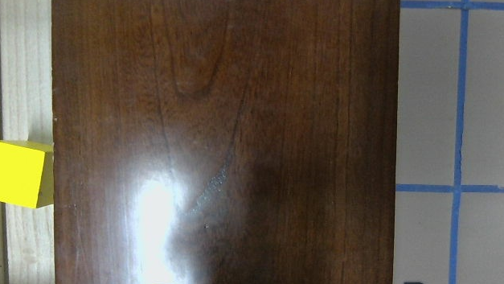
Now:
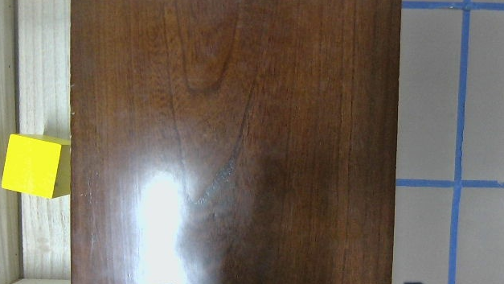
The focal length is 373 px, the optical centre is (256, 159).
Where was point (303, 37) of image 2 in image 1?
[298, 38]
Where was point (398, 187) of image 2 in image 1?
[397, 193]
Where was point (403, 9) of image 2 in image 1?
[402, 8]
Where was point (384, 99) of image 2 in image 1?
[383, 103]
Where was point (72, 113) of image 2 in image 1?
[55, 119]
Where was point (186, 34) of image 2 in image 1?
[175, 35]
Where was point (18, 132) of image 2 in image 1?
[1, 138]
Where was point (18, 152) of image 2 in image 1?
[0, 160]
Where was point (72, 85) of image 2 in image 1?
[54, 89]
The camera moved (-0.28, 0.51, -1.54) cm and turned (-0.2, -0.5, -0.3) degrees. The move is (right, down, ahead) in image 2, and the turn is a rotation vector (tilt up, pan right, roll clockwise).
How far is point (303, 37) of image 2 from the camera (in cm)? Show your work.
Match in image 1: (298, 38)
Lens distortion: small
With the camera's turn undone = (298, 38) rotated by (0.2, 0.5, 0.3) degrees = (302, 37)
Parallax in x = 302 − 303 = -1 px, too small to triangulate
Estimated depth ≈ 29.0 cm
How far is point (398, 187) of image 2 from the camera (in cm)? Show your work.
Match in image 1: (397, 193)
Lens distortion: small
With the camera's turn undone = (397, 193) rotated by (0.2, 0.5, 0.3) degrees = (401, 193)
Parallax in y = 193 − 187 = 6 px, too small to triangulate
Estimated depth ≈ 51.0 cm
